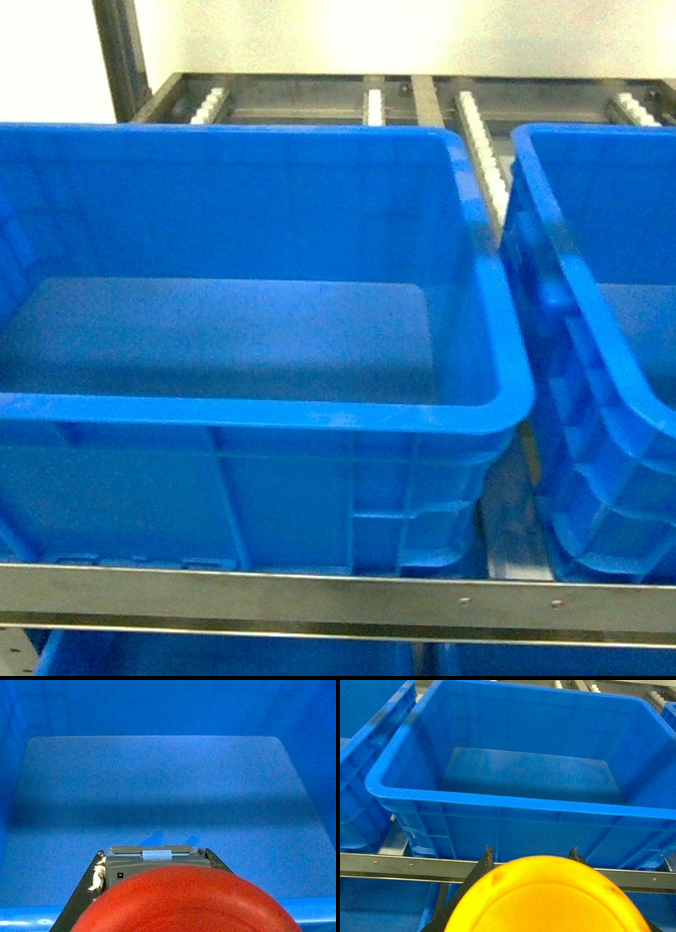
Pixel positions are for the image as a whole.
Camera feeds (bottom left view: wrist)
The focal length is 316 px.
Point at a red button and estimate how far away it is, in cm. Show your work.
Location: (188, 920)
Endpoints: (79, 917), (292, 917)
Span in pixels = 292 - 79 = 213 px
Actual span ≈ 4.6 cm
Depth = focal length * actual span / span in pixels = 316 * 4.6 / 213 = 6.8 cm
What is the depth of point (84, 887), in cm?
8.0
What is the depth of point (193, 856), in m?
0.102
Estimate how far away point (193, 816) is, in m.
0.403
